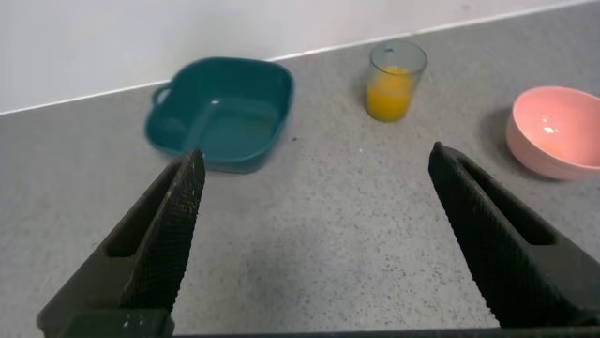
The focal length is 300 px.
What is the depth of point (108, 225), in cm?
45.7
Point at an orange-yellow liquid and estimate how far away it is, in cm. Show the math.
Pixel: (390, 88)
Edges: (367, 94), (412, 94)
Size in pixels = 412 − 367 = 45 px
Actual size ≈ 7.1 cm
Depth = focal length × actual size ÷ size in pixels = 300 × 7.1 ÷ 45 = 47.3 cm
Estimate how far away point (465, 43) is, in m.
0.618
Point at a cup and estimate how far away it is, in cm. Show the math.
Pixel: (398, 57)
Edges: (391, 121), (401, 40)
Size in pixels = √((401 − 391)² + (121 − 40)²) = 82 px
Actual size ≈ 12.8 cm
Depth = focal length × actual size ÷ size in pixels = 300 × 12.8 ÷ 82 = 46.8 cm
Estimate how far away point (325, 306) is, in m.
0.373
